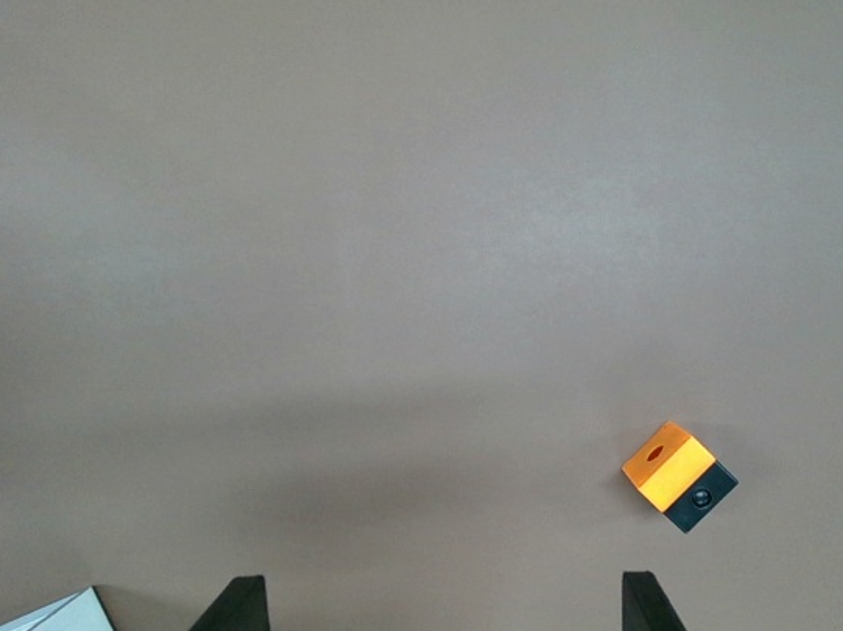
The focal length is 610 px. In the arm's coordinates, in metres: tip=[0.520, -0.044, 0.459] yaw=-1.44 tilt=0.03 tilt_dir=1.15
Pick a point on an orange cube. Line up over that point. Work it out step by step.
Orange cube: at (680, 475)
Going straight down, the gripper lands at: (483, 376)
Gap right in the picture ~ 0.182 m
Gap up in the picture ~ -0.087 m
Picture right, in the arm's axes = (cos(yaw), sin(yaw)) = (cos(-1.44), sin(-1.44)) = (0.130, -0.991)
Picture up, in the arm's axes = (-sin(yaw), cos(yaw)) = (0.991, 0.130)
Move = gap right * picture right + gap up * picture up = 0.182 * (0.130, -0.991) + (-0.087) * (0.991, 0.130) = (-0.063, -0.192) m
New position = tip + move = (0.520, -0.044) + (-0.063, -0.192) = (0.457, -0.236) m
Distance to move = sqrt((-0.063)**2 + (-0.192)**2) = 0.202 m
Lined up already (within 0.02 m)? 0.202 >= 0.02, so no
